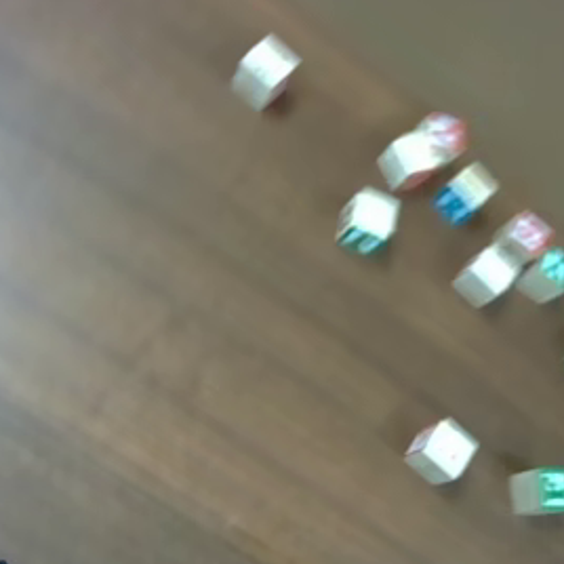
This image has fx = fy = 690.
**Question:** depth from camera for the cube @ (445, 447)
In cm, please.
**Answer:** 46.1 centimetres

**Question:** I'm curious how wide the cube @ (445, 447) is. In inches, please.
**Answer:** 1.7 inches

